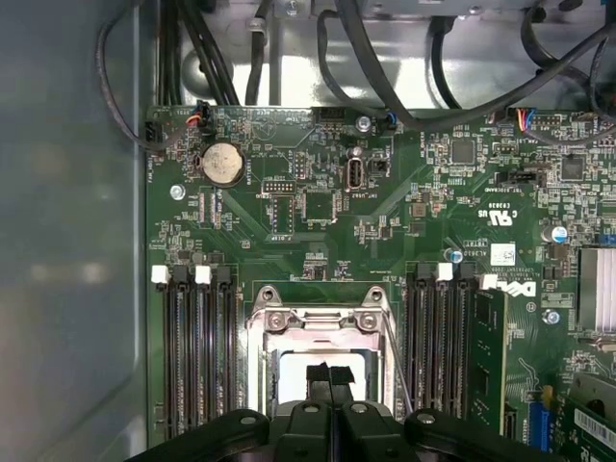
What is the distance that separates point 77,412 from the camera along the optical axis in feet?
0.466

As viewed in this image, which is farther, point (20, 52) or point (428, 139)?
point (428, 139)

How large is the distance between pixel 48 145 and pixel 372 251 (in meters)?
0.146

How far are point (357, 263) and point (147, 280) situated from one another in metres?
0.109

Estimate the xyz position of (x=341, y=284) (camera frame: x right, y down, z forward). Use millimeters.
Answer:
(17, 25, 199)

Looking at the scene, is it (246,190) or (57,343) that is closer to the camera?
(57,343)

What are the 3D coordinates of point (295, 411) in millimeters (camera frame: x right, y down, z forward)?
(-4, 52, 112)

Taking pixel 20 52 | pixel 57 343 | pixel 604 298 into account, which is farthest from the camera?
pixel 604 298

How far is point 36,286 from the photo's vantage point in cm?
11.9

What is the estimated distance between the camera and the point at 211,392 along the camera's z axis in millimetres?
198

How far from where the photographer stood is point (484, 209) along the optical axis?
19.9 centimetres

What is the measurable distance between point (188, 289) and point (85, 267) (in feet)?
0.173

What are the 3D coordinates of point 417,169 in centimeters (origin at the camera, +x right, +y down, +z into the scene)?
(5.7, -3.4, 19.8)

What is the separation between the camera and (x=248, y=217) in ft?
0.648

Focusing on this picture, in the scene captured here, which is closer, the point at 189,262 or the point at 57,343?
the point at 57,343

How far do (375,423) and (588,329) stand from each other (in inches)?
6.21

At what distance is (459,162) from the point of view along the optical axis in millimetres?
198

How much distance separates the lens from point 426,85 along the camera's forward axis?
21.1 centimetres

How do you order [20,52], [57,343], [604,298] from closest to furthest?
[20,52], [57,343], [604,298]

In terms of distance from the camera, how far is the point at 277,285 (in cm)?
19.9

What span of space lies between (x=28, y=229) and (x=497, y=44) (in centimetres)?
23.9

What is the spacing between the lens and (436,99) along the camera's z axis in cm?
21.2

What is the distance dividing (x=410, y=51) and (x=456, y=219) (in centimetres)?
9.7
